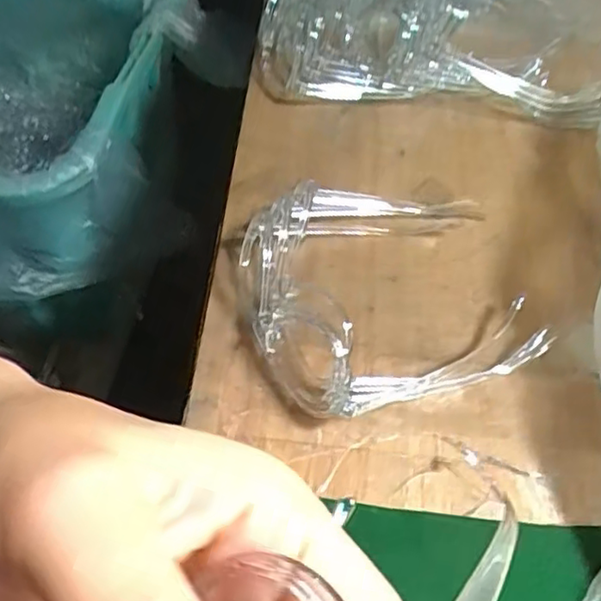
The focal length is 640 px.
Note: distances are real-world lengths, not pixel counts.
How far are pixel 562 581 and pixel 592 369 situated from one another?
128 millimetres

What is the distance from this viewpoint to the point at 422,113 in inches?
18.96

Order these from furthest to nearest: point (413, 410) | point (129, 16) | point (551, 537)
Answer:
point (129, 16) > point (413, 410) > point (551, 537)

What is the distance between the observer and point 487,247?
422 mm

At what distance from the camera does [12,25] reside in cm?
88.4

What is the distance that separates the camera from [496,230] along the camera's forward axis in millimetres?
430

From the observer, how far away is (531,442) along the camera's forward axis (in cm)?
34.8

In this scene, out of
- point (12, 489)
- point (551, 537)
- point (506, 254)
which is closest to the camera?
point (12, 489)

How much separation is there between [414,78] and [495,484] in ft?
0.987

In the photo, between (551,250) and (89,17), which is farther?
(89,17)

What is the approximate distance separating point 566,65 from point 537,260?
20.1cm

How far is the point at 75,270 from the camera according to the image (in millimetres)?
686

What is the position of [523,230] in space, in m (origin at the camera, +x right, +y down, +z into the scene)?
(0.151, -0.047, 0.432)

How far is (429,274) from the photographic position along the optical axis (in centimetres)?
40.3

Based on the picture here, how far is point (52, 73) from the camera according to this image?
2.922 feet

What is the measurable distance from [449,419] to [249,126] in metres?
0.254

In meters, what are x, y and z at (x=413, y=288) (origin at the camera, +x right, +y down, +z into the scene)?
(0.070, -0.008, 0.395)

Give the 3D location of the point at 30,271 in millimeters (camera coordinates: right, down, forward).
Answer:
(-288, -31, 682)

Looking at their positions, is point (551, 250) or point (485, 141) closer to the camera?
point (551, 250)

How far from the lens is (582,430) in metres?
0.355

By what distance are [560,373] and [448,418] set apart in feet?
0.258

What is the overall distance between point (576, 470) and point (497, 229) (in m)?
0.166

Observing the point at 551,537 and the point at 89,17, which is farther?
the point at 89,17
